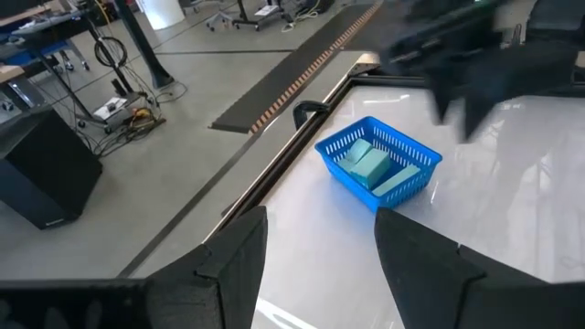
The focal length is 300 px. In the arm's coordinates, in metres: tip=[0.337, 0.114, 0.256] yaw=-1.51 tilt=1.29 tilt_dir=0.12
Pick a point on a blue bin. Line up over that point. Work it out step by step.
Blue bin: pixel (407, 151)
Going straight down, the gripper lands: below the image
Gap right in the image: about 0.121 m
Gap up in the image: about 0.291 m
Image right, in the arm's axes = (cos(yaw), sin(yaw)) = (cos(-1.51), sin(-1.51)) = (0.061, -0.998)
Image up, in the arm's axes = (-sin(yaw), cos(yaw)) = (0.998, 0.061)
Move = gap right * image right + gap up * image up = 0.121 * (0.061, -0.998) + 0.291 * (0.998, 0.061) = (0.298, -0.103) m
Goal = tip + move = (0.337, 0.114) + (0.298, -0.103) = (0.635, 0.011) m
Distance to move = sqrt(0.298^2 + (-0.103)^2) = 0.315 m
Lined up to begin with (within 0.02 m)? 0.315 >= 0.02, so no
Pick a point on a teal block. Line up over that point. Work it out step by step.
Teal block: pixel (409, 172)
Going straight down, the gripper lands: below the image
Gap right in the image: about 0.113 m
Gap up in the image: about 0.257 m
Image right, in the arm's axes = (cos(yaw), sin(yaw)) = (cos(-1.51), sin(-1.51)) = (0.061, -0.998)
Image up, in the arm's axes = (-sin(yaw), cos(yaw)) = (0.998, 0.061)
Move = gap right * image right + gap up * image up = 0.113 * (0.061, -0.998) + 0.257 * (0.998, 0.061) = (0.263, -0.097) m
Goal = tip + move = (0.337, 0.114) + (0.263, -0.097) = (0.600, 0.017) m
Distance to move = sqrt(0.263^2 + (-0.097)^2) = 0.280 m
Lined up to begin with (within 0.02 m)? 0.280 >= 0.02, so no
